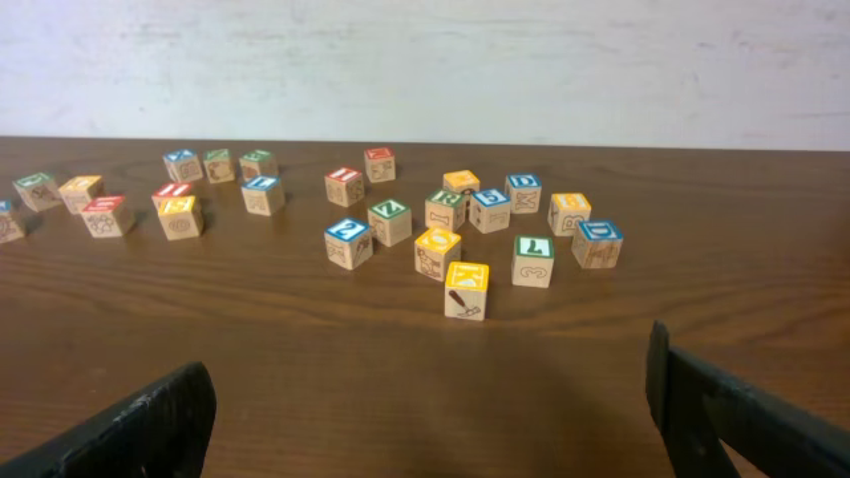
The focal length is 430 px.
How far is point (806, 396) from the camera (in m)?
0.266
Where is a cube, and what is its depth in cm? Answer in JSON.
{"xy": [391, 218], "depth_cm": 38.8}
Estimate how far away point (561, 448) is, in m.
0.242
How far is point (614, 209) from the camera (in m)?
0.455
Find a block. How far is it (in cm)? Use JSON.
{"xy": [468, 279], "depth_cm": 31.7}
